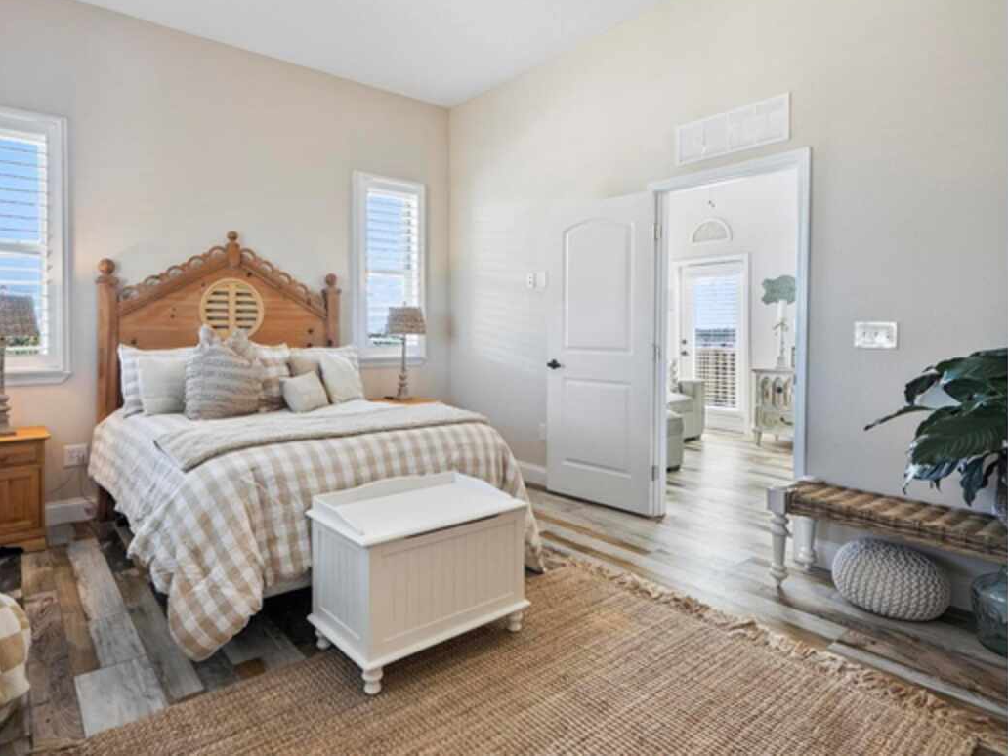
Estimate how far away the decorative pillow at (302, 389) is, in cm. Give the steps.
Opposite edges: (282, 398), (324, 387)
Actual size ≈ 27.9 cm
Size in the image = sqrt((324 - 282)^2 + (398 - 387)^2) = 43 px
Focal length ≈ 550 px
Distance = focal length * actual size / size in the image = 550 * 27.9 / 43 = 356.9 cm
